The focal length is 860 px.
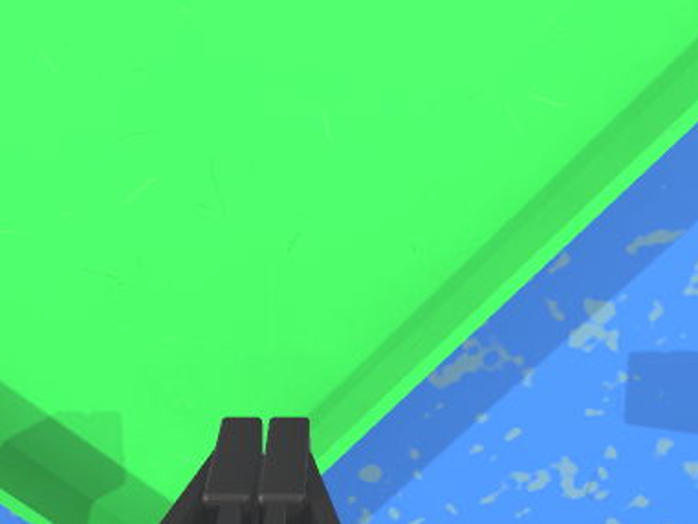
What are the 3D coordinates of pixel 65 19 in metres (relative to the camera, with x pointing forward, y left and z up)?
(0.136, 0.046, 0.039)

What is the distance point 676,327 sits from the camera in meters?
0.165

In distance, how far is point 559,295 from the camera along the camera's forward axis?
0.162 meters

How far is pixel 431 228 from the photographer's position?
153 millimetres

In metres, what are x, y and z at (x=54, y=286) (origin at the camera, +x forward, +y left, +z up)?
(0.154, 0.053, -0.004)

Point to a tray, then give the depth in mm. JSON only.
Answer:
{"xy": [211, 59], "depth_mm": 140}

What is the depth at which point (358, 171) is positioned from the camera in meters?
0.148

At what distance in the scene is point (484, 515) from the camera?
0.180 meters

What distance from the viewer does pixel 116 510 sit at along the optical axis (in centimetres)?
17.2

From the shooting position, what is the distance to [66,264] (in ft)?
0.500

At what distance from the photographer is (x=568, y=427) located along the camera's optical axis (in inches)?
6.81
